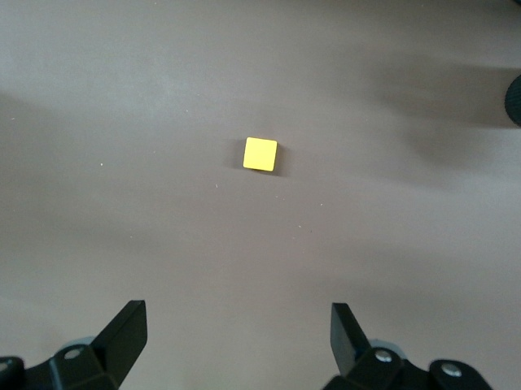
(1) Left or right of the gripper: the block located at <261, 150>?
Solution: right
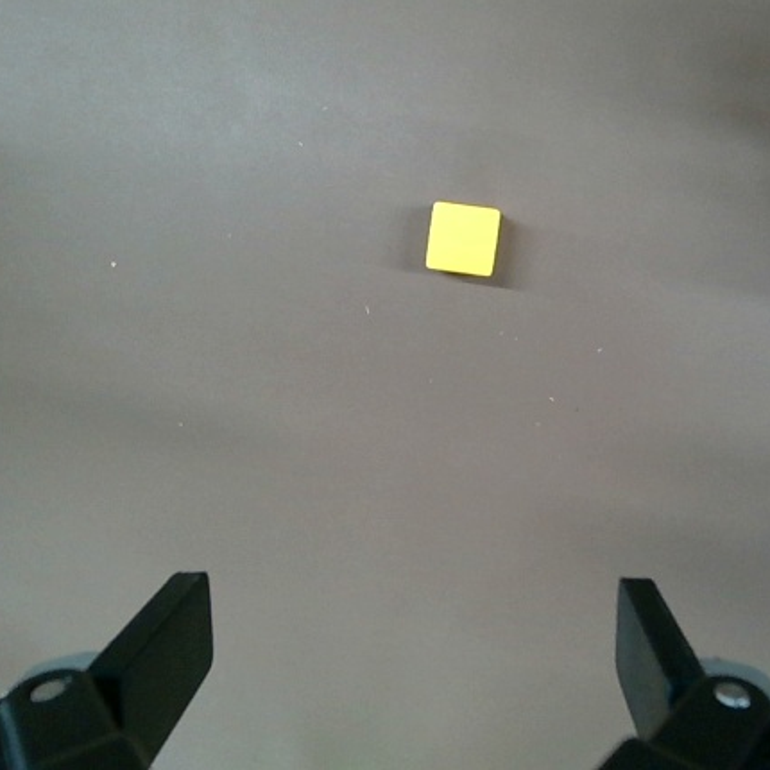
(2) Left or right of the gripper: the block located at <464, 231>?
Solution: right
